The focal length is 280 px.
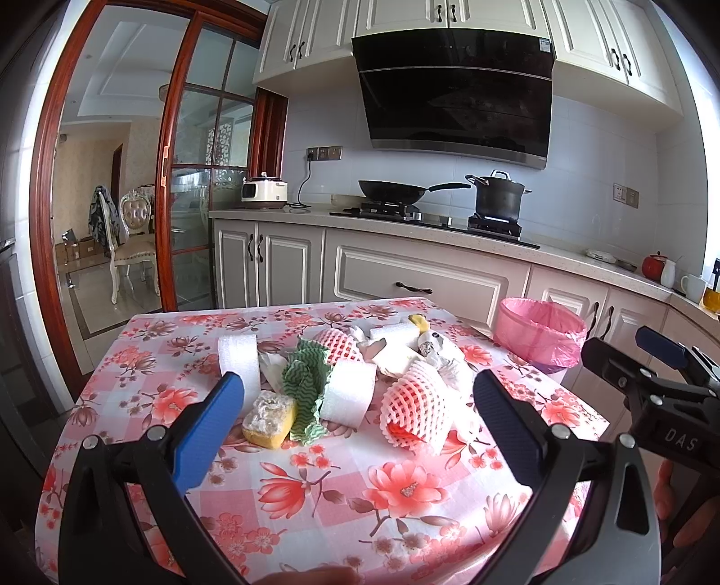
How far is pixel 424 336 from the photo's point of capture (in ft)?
1.56

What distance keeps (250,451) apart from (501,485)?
0.943 feet

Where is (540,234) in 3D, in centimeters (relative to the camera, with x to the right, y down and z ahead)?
(89.8, -30.3, 113.3)

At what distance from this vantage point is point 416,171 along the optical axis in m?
1.35

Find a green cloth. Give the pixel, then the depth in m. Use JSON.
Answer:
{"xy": [306, 383], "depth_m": 0.332}

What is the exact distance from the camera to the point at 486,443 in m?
0.29

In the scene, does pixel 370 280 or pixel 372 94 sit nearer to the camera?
pixel 370 280

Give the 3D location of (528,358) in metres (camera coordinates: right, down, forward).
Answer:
(0.359, 0.133, 0.499)

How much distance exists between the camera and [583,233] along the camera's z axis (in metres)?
1.01

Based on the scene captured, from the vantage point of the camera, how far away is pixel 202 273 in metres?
1.58

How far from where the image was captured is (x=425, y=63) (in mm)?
870

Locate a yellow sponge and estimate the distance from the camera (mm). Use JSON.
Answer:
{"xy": [269, 420], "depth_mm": 274}

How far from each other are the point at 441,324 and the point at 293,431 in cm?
45.3

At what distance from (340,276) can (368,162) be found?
2.624 feet

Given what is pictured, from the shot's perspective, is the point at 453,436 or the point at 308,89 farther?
the point at 308,89

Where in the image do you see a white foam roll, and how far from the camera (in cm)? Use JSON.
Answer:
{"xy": [349, 394], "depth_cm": 30.0}

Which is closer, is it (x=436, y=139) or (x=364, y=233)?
(x=364, y=233)

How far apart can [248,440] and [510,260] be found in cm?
81.3

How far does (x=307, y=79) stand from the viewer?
1.25 m

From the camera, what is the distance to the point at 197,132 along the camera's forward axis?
4.005 feet

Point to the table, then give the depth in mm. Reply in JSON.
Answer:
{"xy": [149, 333], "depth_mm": 457}
